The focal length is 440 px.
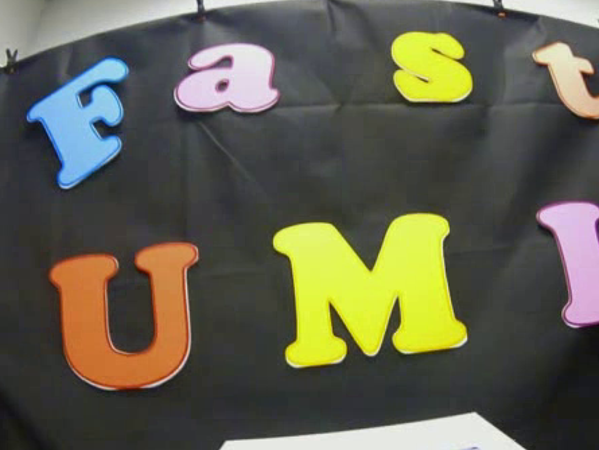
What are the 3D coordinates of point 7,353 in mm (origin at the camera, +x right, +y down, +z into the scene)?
(-614, 249, 705)

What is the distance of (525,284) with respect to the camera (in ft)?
2.58

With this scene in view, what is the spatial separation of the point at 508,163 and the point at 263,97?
1.858ft

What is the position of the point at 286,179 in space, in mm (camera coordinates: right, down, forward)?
(-28, -107, 884)

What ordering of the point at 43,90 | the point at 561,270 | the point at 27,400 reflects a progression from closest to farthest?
the point at 27,400
the point at 561,270
the point at 43,90

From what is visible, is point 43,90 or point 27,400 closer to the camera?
point 27,400

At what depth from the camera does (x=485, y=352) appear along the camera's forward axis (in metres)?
0.75

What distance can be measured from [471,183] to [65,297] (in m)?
0.89

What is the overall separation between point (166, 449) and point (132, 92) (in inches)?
35.39

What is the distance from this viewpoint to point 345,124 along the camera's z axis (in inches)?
36.48

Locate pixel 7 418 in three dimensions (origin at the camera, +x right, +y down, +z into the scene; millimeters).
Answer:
(-637, 401, 668)

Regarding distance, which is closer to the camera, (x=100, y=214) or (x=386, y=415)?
(x=386, y=415)

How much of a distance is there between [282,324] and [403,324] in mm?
233

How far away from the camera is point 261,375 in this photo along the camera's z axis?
0.75m

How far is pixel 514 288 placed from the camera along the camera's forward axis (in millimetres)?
789

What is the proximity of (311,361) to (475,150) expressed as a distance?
637 mm

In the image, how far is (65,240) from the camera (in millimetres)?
820

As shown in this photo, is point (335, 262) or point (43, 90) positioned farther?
point (43, 90)

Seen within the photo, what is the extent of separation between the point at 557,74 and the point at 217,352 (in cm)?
114.7

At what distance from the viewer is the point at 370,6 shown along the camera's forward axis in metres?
1.06

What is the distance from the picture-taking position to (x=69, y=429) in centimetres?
68.2

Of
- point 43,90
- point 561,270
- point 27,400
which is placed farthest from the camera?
point 43,90

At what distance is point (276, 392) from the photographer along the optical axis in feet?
2.43
